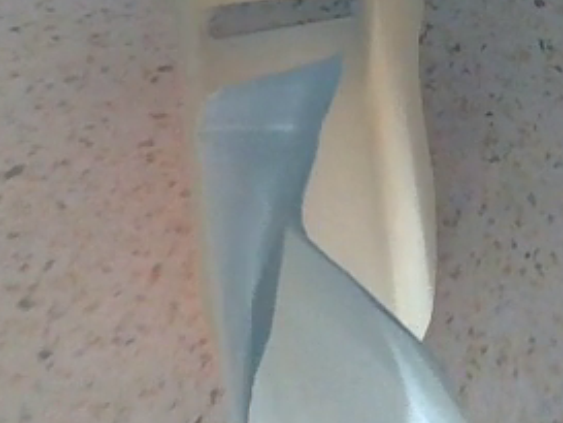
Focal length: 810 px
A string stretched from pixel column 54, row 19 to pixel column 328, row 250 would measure 124 millimeters.
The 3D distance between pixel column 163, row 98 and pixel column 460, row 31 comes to 104 millimeters.
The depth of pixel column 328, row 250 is 260 millimeters.
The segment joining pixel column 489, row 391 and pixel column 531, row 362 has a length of 16 millimeters.
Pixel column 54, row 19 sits 276 millimeters from the camera.
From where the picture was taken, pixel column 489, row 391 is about 257 millimeters away.
